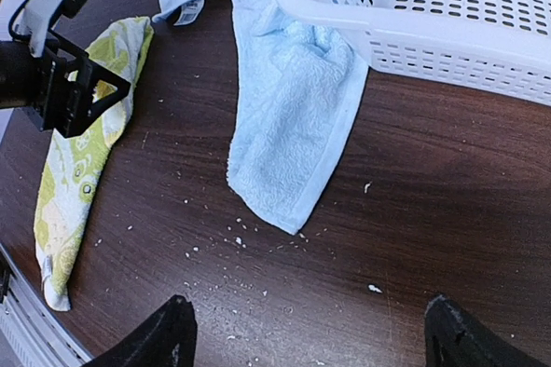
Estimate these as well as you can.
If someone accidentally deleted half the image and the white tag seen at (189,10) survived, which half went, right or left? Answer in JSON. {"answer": "right"}
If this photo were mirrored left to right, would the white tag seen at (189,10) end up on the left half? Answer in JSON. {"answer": "no"}
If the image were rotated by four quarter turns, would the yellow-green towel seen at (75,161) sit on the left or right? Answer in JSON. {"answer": "left"}
